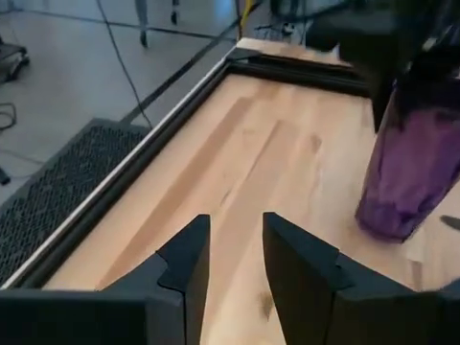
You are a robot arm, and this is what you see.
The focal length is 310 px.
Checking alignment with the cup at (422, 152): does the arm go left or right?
Right
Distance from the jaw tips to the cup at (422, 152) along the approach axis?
156 mm
